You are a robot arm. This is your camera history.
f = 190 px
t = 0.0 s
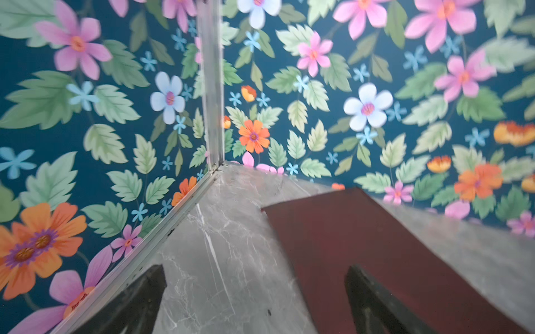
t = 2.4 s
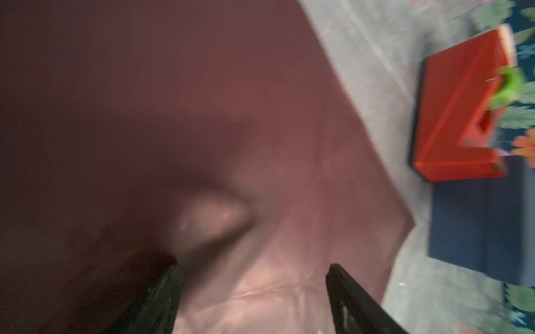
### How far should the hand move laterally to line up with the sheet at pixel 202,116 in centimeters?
Left 3.2 centimetres

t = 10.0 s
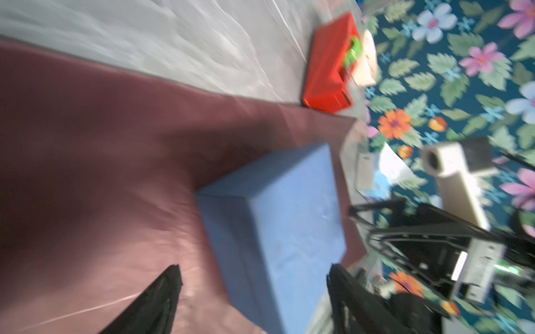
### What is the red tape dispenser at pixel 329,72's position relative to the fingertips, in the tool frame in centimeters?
Right 11.6 centimetres, up 8.2 centimetres, forward 26.2 centimetres

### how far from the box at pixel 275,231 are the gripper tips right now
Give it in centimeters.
4.5 centimetres

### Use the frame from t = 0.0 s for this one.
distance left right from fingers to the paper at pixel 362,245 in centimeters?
Right 18.8 centimetres

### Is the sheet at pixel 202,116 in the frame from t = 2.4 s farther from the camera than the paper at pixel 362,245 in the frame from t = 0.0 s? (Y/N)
N

